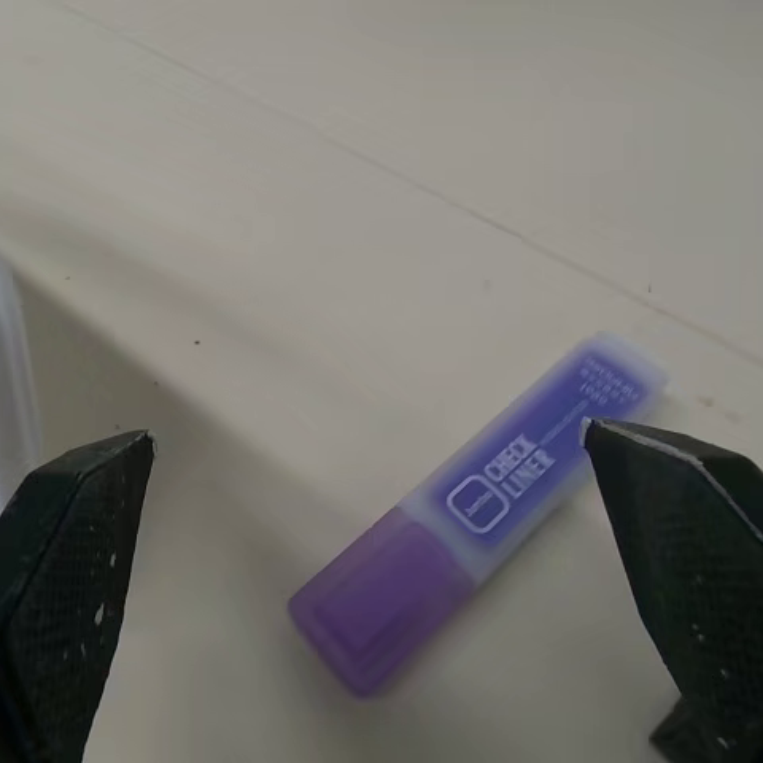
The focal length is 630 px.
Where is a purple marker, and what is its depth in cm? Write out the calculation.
Location: (407, 573)
Edge pixels: (441, 466), (520, 545)
Size in the image = √((520 - 441)² + (545 - 466)²) = 112 px
Real size ≈ 2.7 cm
Distance from the camera = focal length × real size / size in the image = 630 × 2.7 / 112 = 15.2 cm
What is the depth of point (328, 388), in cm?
18.3
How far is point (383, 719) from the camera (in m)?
0.13
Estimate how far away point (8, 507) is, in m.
0.07
